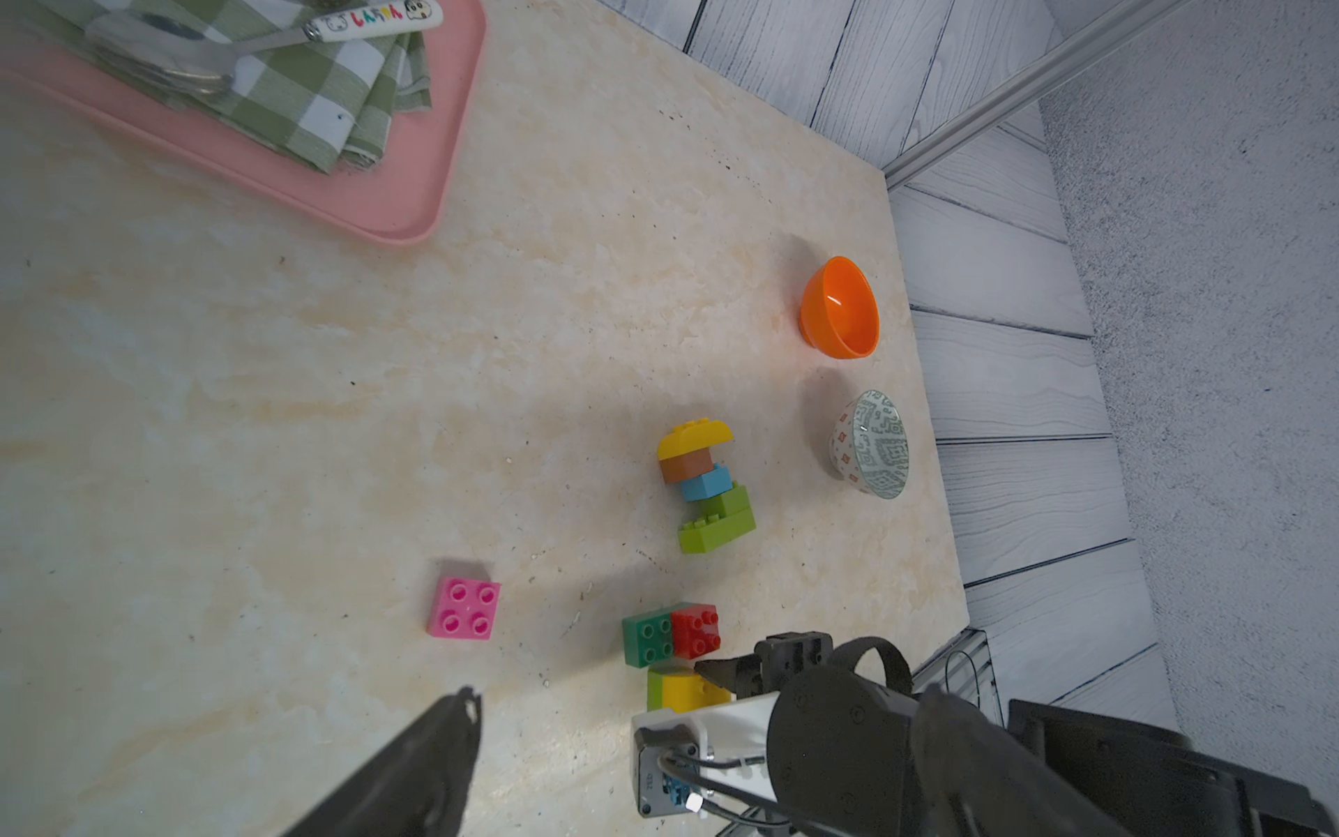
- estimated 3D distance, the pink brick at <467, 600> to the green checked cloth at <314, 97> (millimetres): 282
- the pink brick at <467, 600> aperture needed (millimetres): 34
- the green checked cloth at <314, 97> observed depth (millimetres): 265
